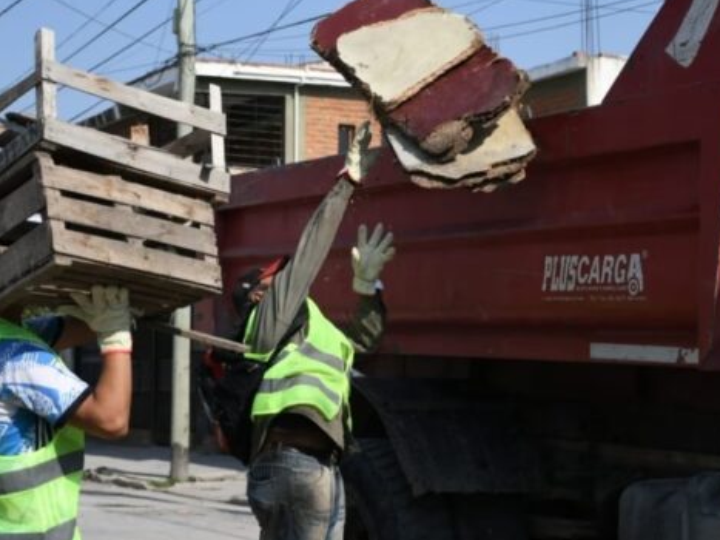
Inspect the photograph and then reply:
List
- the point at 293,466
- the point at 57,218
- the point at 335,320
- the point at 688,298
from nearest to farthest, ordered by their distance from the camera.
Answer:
the point at 57,218, the point at 688,298, the point at 293,466, the point at 335,320

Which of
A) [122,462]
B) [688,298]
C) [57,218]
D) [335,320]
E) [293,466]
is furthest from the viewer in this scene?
[122,462]

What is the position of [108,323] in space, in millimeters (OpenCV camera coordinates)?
(-629, 133, 3879)

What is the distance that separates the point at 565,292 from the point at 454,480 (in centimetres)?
117

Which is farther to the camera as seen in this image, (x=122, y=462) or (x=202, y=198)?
(x=122, y=462)

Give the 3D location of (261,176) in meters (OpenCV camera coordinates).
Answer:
(-0.49, -0.46, 7.60)

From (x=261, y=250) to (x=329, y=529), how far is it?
220 centimetres

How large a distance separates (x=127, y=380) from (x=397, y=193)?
9.43 feet

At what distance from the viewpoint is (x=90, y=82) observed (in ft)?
14.5

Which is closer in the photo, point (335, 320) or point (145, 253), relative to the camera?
point (145, 253)

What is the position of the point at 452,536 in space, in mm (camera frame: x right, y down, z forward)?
(376, 1080, 6267)

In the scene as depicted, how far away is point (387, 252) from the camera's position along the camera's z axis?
619cm

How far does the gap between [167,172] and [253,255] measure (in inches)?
135

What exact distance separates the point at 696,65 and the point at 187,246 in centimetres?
168

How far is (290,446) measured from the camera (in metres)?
5.70

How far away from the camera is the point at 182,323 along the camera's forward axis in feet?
48.1

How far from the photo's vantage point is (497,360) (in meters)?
6.31

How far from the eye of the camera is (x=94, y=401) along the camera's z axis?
139 inches

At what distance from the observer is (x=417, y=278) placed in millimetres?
6302

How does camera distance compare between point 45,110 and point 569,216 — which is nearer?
point 45,110

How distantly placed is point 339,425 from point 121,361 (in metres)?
2.16

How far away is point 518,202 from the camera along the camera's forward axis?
5.53 m

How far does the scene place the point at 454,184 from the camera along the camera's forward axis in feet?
17.8
